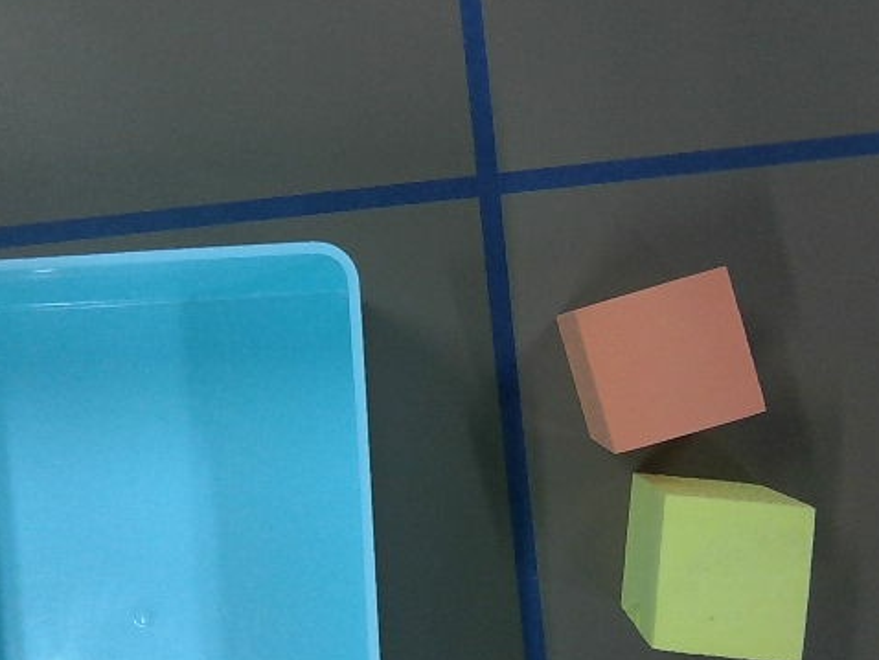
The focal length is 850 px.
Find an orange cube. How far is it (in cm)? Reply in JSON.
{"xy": [662, 357], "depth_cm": 34.4}
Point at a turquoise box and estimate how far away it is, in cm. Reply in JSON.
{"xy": [92, 519], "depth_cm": 41.6}
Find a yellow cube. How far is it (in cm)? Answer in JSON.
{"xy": [718, 572], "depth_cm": 34.5}
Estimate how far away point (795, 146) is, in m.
0.394
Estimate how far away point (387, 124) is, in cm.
40.2
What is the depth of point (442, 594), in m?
0.413
